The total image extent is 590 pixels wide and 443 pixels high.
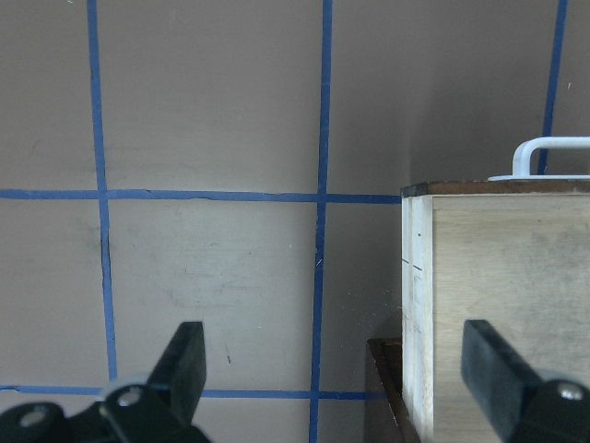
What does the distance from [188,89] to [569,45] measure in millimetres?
401

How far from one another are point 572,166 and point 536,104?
80mm

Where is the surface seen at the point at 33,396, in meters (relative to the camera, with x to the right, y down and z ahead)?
(-0.320, 0.210, 0.511)

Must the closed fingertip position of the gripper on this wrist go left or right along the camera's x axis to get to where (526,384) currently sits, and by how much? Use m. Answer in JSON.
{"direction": "right", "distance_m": 0.044}

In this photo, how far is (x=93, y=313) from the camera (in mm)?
494

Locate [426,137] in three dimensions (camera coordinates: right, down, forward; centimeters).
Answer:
(13.3, -8.9, 46.4)

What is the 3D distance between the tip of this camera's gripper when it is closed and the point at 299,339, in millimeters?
357

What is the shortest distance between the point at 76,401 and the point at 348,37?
0.52 meters

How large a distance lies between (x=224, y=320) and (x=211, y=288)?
0.04m

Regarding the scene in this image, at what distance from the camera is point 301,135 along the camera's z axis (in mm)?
462

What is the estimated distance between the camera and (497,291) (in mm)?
375

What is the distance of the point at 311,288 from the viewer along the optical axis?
19.35 inches

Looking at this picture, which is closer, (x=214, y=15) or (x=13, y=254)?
(x=214, y=15)

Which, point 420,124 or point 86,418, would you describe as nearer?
point 86,418

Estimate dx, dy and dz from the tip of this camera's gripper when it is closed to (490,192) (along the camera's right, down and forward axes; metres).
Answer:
(0.123, -0.059, 0.148)

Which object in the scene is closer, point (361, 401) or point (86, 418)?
point (86, 418)

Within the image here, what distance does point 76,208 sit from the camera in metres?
0.47

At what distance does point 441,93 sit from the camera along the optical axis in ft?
1.50

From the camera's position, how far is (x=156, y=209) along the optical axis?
474 mm

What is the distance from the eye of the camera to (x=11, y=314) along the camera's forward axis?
0.49 meters

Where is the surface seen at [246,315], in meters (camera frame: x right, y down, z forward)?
(-0.064, 0.109, 0.496)

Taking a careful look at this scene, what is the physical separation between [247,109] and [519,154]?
266 millimetres

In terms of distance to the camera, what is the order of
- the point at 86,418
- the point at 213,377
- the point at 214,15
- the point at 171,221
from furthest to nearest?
1. the point at 213,377
2. the point at 171,221
3. the point at 214,15
4. the point at 86,418

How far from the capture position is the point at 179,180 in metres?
0.47

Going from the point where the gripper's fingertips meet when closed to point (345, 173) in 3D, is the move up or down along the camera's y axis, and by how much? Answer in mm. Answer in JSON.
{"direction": "up", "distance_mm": 89}

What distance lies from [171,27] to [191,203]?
7.19 inches

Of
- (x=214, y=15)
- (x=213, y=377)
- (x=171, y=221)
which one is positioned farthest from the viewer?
(x=213, y=377)
